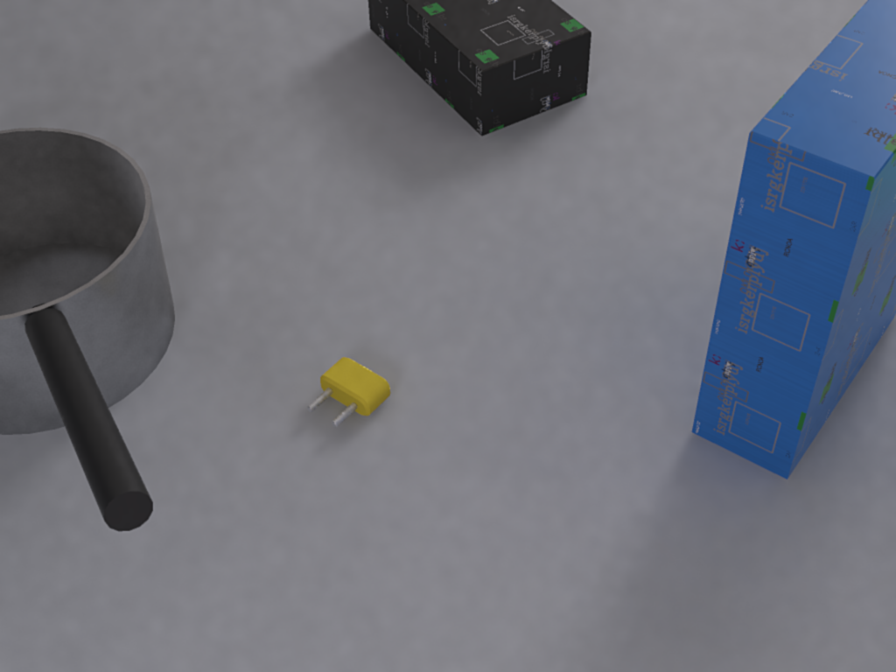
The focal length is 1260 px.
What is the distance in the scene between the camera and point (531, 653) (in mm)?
627

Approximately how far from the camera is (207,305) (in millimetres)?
802

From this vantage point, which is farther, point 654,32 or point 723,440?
point 654,32

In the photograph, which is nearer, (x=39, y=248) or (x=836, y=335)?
(x=836, y=335)

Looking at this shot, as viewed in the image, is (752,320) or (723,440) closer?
(752,320)

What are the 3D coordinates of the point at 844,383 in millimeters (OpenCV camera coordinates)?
(229, 28, 726)

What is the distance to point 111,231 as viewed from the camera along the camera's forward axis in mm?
822

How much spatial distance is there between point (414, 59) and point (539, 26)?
10.7cm

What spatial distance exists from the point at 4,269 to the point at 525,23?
0.405 meters

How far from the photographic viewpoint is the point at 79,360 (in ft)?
2.069

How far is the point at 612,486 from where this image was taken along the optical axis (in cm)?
69.8

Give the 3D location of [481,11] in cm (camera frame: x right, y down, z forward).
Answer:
(2.5, -24.0, 93.1)

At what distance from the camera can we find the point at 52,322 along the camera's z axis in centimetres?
65.7

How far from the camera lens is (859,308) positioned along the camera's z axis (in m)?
0.657

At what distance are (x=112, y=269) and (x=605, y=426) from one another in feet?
0.957

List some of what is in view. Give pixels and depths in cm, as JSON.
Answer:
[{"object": "box", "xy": [808, 252], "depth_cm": 59.1}]

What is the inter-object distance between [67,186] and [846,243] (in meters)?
0.487

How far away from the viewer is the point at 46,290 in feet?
2.652
